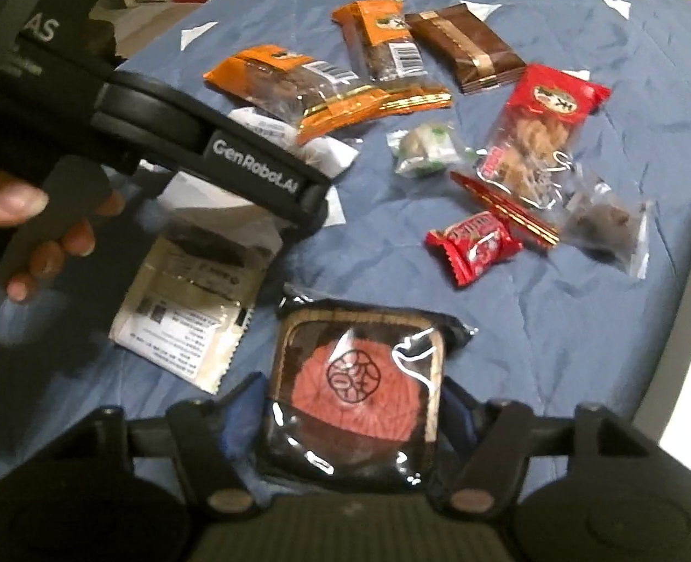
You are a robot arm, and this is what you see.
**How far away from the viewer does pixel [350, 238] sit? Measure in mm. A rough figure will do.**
Around 200 mm.

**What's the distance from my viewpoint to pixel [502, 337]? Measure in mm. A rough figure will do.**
Somewhere near 169 mm.

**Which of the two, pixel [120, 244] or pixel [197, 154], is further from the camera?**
That's pixel [120, 244].

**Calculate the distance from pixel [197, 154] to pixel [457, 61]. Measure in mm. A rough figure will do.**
I get 202 mm.

